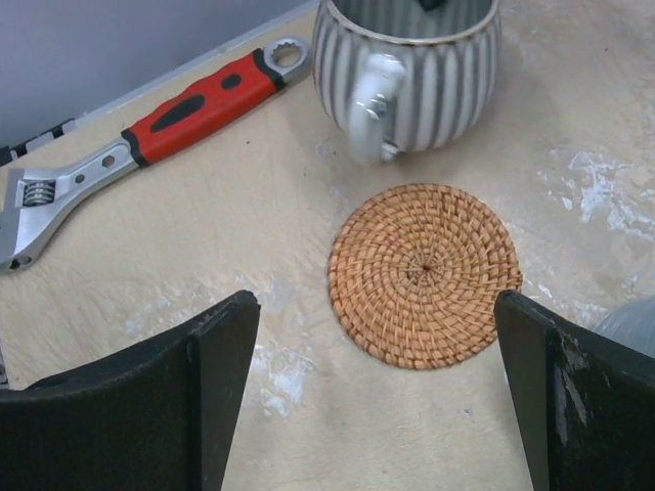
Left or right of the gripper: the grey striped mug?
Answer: right
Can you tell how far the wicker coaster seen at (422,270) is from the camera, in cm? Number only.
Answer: 24.9
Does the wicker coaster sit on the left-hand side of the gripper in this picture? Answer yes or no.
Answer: no
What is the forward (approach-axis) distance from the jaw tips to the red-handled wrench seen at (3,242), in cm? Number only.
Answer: 9.1
